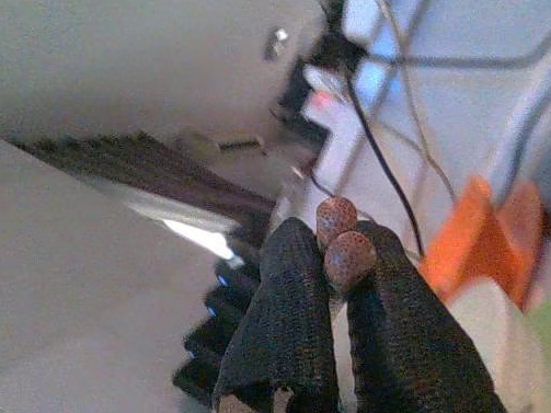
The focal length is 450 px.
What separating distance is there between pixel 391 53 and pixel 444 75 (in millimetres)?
71

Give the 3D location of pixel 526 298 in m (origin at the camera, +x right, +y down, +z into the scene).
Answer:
(0.202, 0.074, 0.342)

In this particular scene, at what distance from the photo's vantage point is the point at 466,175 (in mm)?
547

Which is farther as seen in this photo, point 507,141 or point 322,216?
point 507,141

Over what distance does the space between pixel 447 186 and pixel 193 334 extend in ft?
1.69

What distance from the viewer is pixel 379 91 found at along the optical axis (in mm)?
553

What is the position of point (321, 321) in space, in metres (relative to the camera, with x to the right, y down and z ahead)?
(0.007, 0.018, 0.067)

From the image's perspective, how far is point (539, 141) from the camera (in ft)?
1.61

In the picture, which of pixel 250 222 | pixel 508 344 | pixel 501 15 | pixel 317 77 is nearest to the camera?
pixel 508 344

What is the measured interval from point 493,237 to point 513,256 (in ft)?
0.08

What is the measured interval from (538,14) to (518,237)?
0.28 meters

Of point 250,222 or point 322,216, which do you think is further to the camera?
point 250,222

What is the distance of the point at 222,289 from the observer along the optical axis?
0.79 m

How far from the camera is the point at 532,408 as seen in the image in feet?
0.57

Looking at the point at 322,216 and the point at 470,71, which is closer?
the point at 322,216

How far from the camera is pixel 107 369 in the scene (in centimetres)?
88.0

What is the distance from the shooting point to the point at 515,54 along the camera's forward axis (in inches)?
19.84

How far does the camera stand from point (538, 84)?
49.4 cm

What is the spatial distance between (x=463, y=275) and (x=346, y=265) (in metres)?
0.31

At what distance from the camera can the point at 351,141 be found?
57.6 centimetres

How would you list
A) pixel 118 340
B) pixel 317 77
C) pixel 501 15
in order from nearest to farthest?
pixel 501 15 → pixel 317 77 → pixel 118 340

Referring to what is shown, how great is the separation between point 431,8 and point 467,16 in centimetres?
4.4

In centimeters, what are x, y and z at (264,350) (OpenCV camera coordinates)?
(-0.2, 2.1, 6.4)
